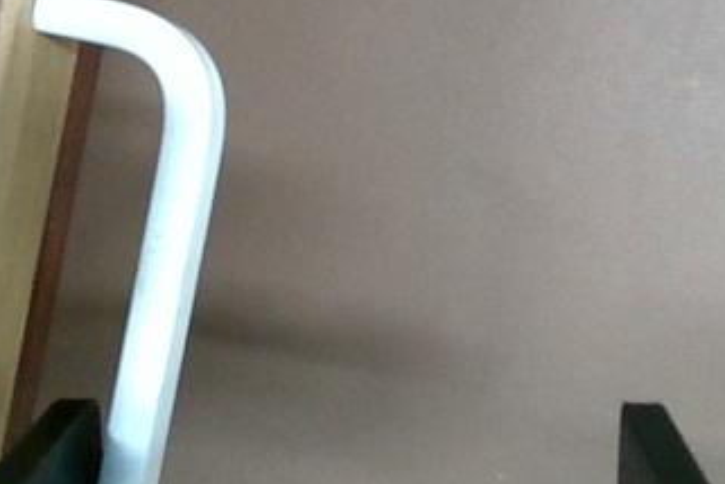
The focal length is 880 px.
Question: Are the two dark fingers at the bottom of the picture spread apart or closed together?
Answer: They are spread apart.

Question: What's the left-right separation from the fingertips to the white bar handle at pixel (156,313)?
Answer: left: 3.1 centimeters

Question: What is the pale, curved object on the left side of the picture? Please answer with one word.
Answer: Handle

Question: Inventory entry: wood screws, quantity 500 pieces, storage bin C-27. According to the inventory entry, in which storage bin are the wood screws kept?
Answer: Bin C-27

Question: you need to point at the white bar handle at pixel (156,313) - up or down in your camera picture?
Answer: up

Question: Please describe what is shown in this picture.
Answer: The picture shows a close view of a pale, curved bar handle attached to a wooden edge at the left, in front of a plain brownish-grey surface, with two dark gripper fingers at the lower corners.

